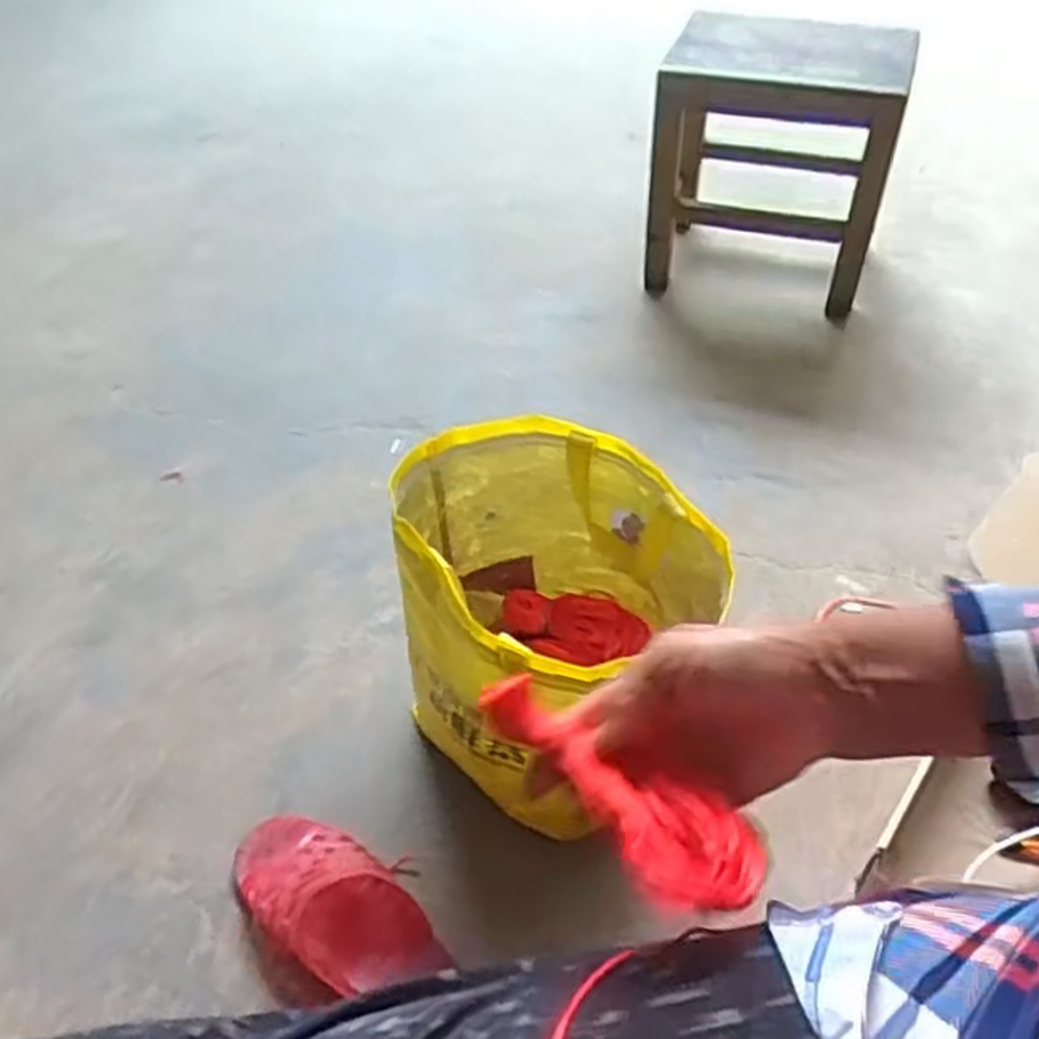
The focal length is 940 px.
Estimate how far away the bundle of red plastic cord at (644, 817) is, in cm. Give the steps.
Edge pixels: (479, 706), (762, 887)
Real span ≈ 15.6 cm
Span in the image = √((762 - 479)² + (887 - 706)²) = 336 px
Distance = focal length · real span / span in the image = 940 · 15.6 / 336 = 43.6 cm
